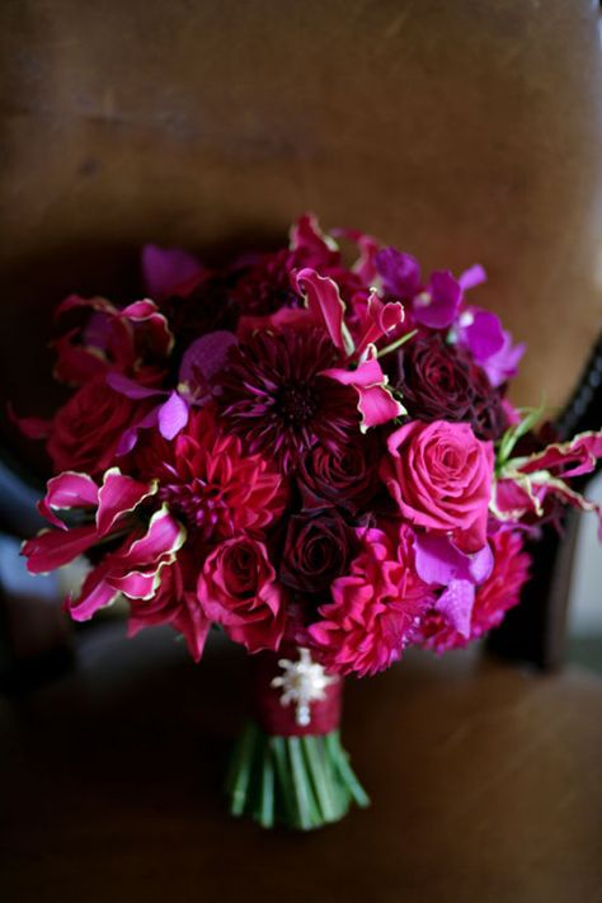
### I'm curious how wide the magenta flower seen at column 106, row 526 is.
7.1 centimetres.

### Which is closer: the bouquet handle seen at column 292, row 748, the dark red dahlia seen at column 214, row 480?
The dark red dahlia.

### How long does the dark red dahlia seen at column 214, row 480 measure from end to end?
7.0 centimetres.

### Hey, how wide's the bouquet handle seen at column 292, row 748?
6.0 centimetres.

### The bouquet handle seen at column 292, row 748 from the magenta flower seen at column 106, row 526, distance?
19.9 centimetres.

### How wide is the burgundy ribbon wrap seen at column 287, row 713, for grasping purposes?
4.9 centimetres.

### Grasp planning: width of the crystal starburst pin seen at column 302, row 685?
3.6 centimetres.

